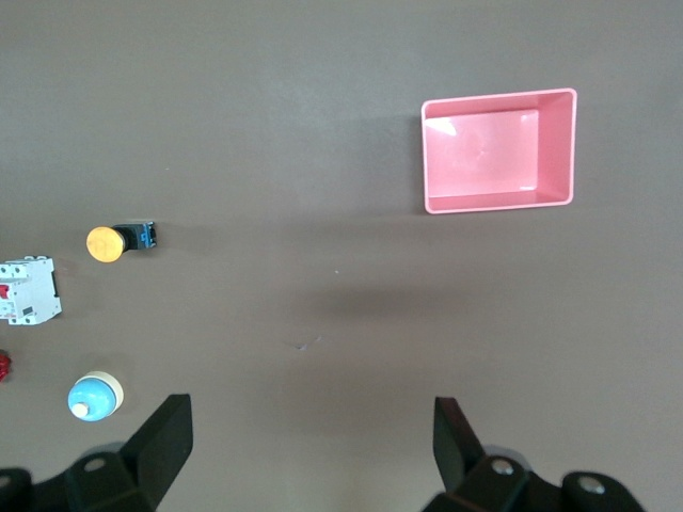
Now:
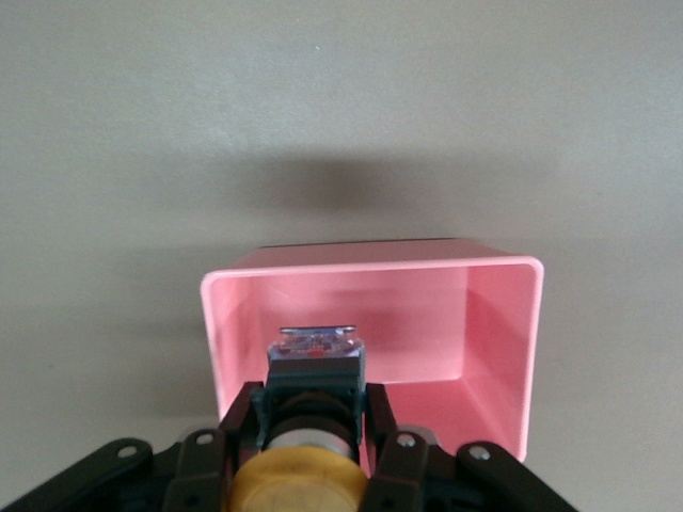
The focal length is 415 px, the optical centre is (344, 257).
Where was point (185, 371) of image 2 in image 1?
[380, 186]
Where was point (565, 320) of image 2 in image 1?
[597, 152]
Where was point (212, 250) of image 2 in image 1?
[399, 115]
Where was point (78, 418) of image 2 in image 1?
[322, 215]
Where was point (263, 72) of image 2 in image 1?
[429, 20]
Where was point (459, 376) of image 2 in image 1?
[535, 187]
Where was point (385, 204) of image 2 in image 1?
[491, 86]
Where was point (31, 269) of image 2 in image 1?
[308, 129]
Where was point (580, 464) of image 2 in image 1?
[612, 249]
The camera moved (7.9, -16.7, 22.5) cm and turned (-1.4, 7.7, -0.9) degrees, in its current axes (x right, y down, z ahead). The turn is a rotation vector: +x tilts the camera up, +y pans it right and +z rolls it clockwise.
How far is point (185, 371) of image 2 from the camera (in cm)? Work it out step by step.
In image 1: (380, 186)
Lens distortion: small
Without the rotation = (380, 186) rotated by (1.4, -7.7, 0.9) degrees = (325, 176)
Shift in y = 176 − 371 = -195 px
Pixels from centre = 176 − 257 = -81 px
Depth = (focal length × move down − pixels from centre × move ahead) / shift = (415 × (-16.7) − (-81) × 22.5) / (-195) = (-6930.5 − (-1822.5)) / (-195) = -5108 / (-195) = 26.2 cm
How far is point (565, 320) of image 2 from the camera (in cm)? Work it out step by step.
In image 1: (597, 152)
Lens distortion: small
Without the rotation = (597, 152) rotated by (1.4, -7.7, 0.9) degrees = (529, 152)
Shift in y = 152 − 320 = -168 px
Pixels from centre = 152 − 257 = -105 px
Depth = (focal length × move down − pixels from centre × move ahead) / shift = (415 × (-16.7) − (-105) × 22.5) / (-168) = (-6930.5 − (-2362.5)) / (-168) = -4568 / (-168) = 27.2 cm
